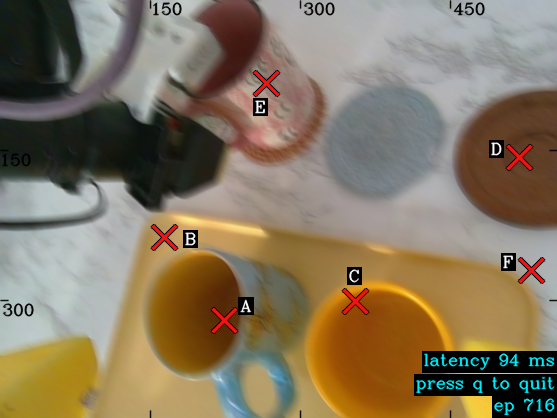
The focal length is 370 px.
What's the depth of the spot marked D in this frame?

Depth: 11.1 inches.

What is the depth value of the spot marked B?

Roughly 16.4 inches.

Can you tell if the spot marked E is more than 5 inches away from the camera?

yes

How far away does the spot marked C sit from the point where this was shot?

Maybe 10.1 inches.

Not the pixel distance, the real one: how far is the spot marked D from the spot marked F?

My estimate is 3.4 inches.

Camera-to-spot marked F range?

The depth is 10.4 inches.

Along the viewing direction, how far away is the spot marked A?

It's about 13.2 inches away.

